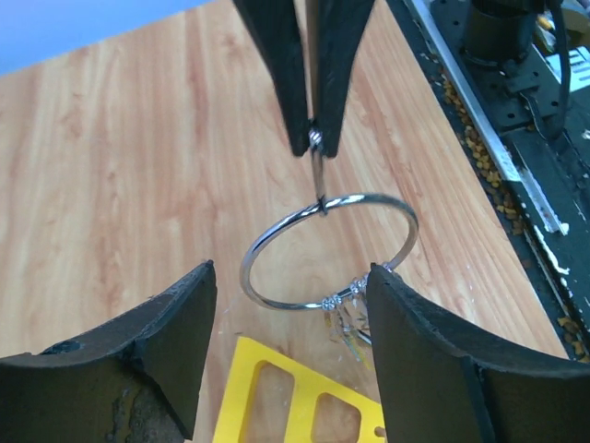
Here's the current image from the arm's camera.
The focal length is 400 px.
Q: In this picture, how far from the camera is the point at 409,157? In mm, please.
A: ~385 millimetres
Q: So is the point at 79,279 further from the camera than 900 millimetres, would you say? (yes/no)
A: No
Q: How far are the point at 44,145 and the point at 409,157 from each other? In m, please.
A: ~0.454 metres
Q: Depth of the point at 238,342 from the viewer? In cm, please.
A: ~32.3 centimetres
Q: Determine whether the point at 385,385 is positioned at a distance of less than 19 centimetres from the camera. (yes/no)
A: Yes
